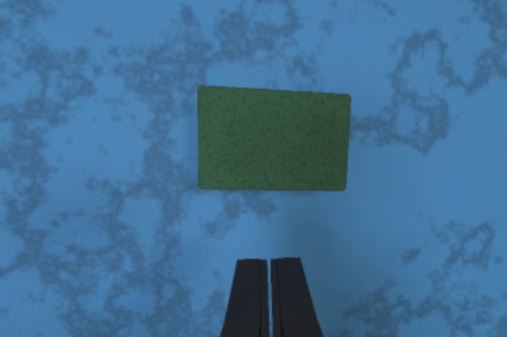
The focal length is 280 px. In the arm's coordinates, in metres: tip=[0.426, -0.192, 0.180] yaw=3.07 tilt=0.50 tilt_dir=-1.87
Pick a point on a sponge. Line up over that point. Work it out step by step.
Sponge: at (272, 139)
Going straight down, the gripper lands at: (251, 218)
Gap right in the image: about 0.011 m
Gap up in the image: about 0.050 m
Image right, in the arm's axes = (cos(yaw), sin(yaw)) = (cos(3.07), sin(3.07)) = (-0.997, 0.072)
Image up, in the arm's axes = (-sin(yaw), cos(yaw)) = (-0.072, -0.997)
Move = gap right * image right + gap up * image up = 0.011 * (-0.997, 0.072) + 0.050 * (-0.072, -0.997) = (-0.015, -0.049) m
Goal = tip + move = (0.426, -0.192) + (-0.015, -0.049) = (0.411, -0.241) m
Distance to move = sqrt((-0.015)^2 + (-0.049)^2) = 0.051 m
Lined up before moving (within 0.02 m)? 0.051 >= 0.02, so no
